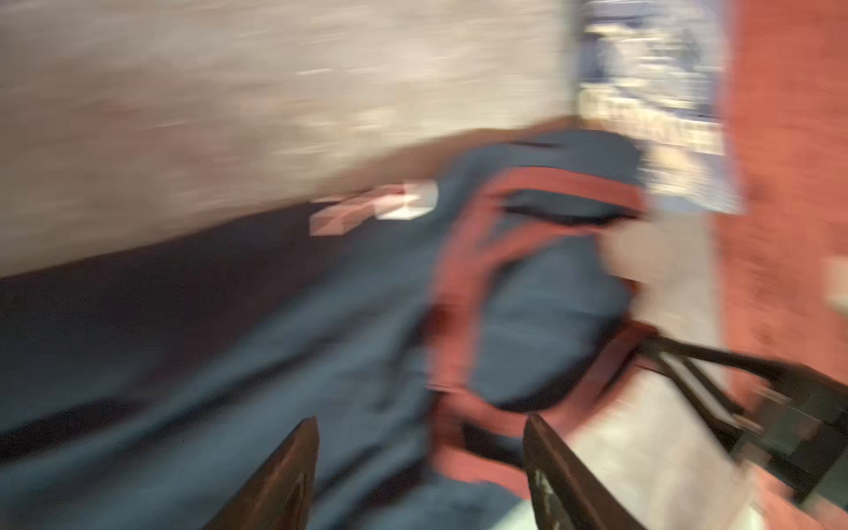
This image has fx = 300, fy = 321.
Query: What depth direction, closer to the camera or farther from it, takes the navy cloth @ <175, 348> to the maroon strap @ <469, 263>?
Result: farther
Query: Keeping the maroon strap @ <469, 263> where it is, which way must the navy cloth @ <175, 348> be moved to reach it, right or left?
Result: right
